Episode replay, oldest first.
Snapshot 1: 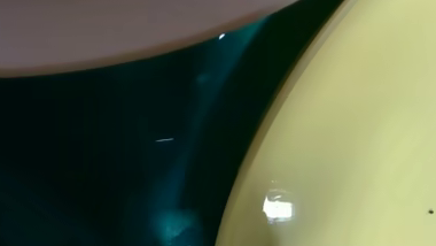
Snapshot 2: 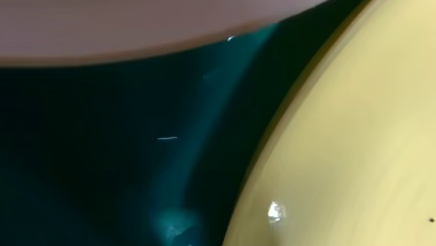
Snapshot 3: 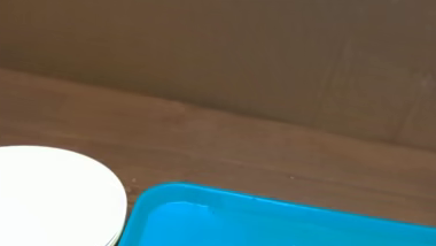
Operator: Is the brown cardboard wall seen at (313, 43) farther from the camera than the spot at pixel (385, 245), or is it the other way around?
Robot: brown cardboard wall seen at (313, 43)
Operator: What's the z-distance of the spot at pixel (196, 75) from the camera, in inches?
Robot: 24.2
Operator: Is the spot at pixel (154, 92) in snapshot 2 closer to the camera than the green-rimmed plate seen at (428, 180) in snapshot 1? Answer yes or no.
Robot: yes
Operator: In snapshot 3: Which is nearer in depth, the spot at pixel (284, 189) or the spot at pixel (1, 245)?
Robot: spot at pixel (1, 245)
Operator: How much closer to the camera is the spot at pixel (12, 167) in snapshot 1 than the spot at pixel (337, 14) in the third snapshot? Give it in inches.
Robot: 18.6
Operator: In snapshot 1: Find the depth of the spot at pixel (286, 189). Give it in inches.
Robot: 3.6
